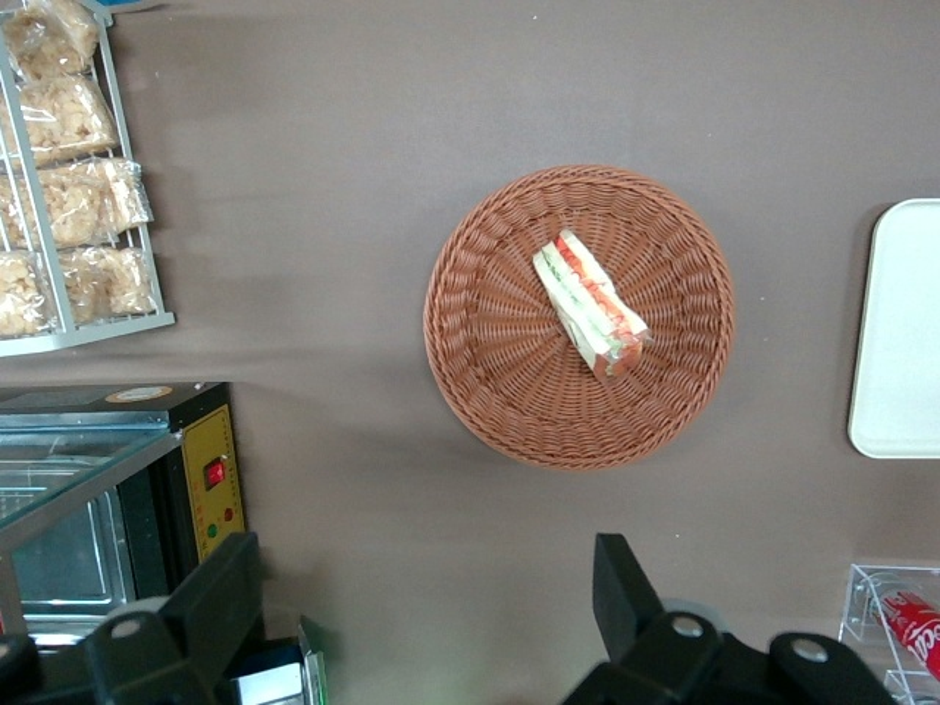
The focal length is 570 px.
**Determine the physical width of the round wicker basket. (Unit: centimetres) Round it. Digits only.**
29

**Could you check which is nearer to the camera, the sandwich or the round wicker basket?**
sandwich

